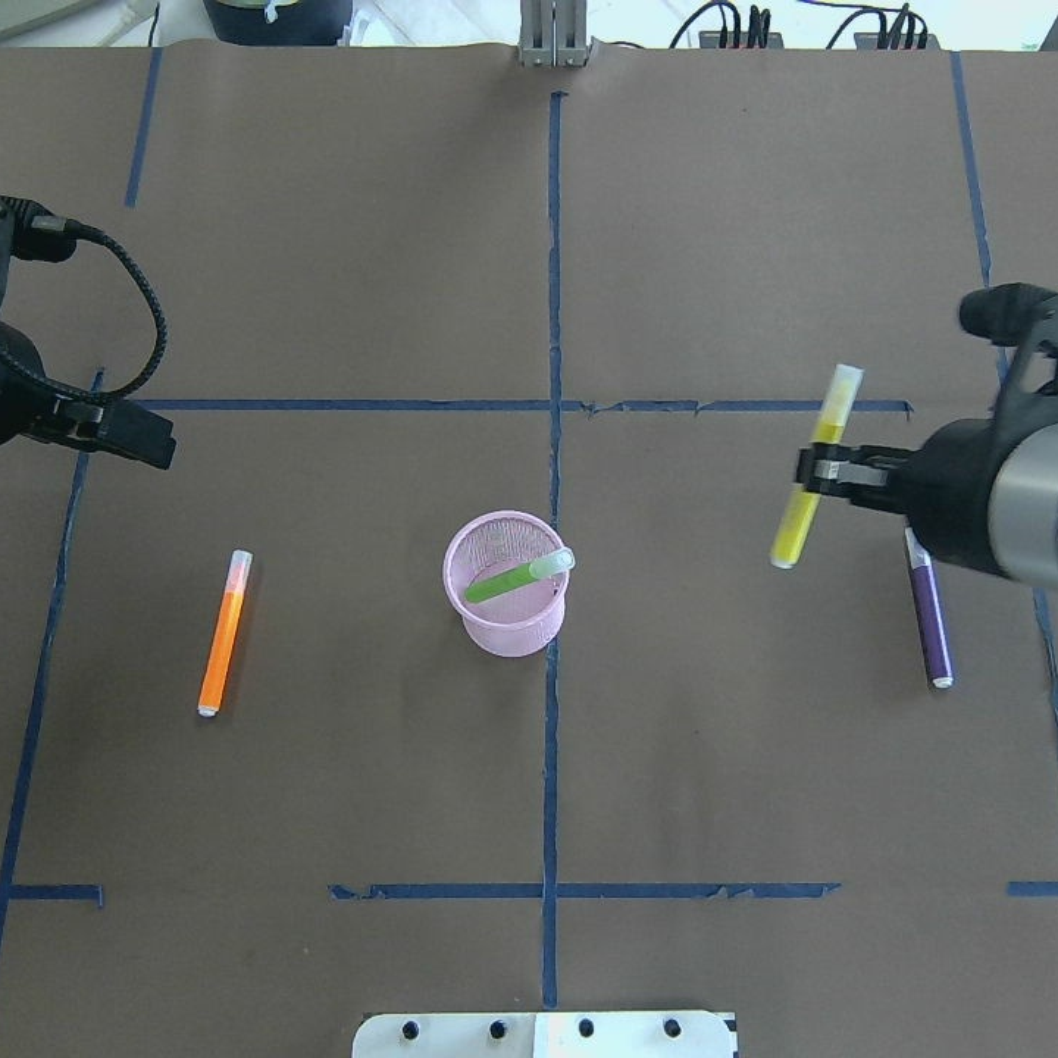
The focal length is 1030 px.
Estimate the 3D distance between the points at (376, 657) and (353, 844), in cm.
14.3
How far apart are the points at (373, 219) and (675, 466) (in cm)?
37.6
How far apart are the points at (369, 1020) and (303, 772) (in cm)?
18.4
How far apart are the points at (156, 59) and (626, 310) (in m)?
0.546
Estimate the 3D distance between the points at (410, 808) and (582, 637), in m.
0.187
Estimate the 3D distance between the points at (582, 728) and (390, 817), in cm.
15.9
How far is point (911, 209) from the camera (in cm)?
97.6
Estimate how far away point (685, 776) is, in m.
0.786
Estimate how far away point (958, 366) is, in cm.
92.0
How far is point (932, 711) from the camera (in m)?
0.806
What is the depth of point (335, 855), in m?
0.765
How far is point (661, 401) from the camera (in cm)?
89.8
